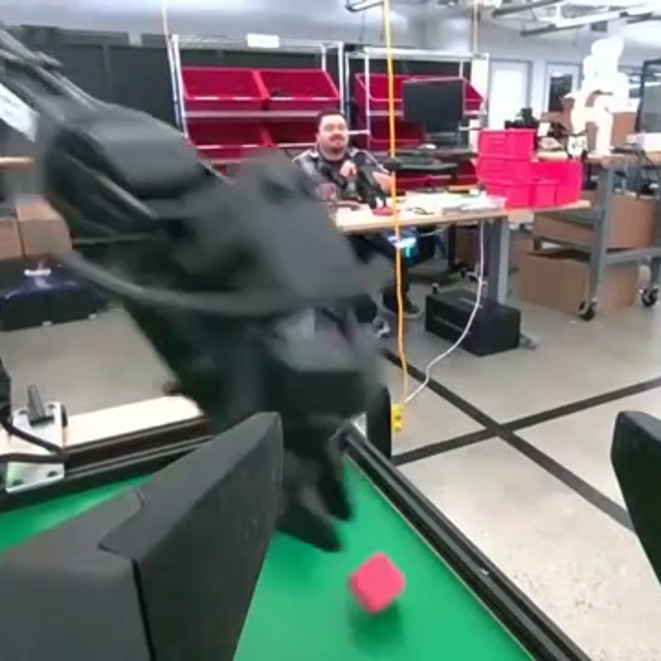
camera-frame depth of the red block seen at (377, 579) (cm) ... 44.5
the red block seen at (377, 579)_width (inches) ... 1.4
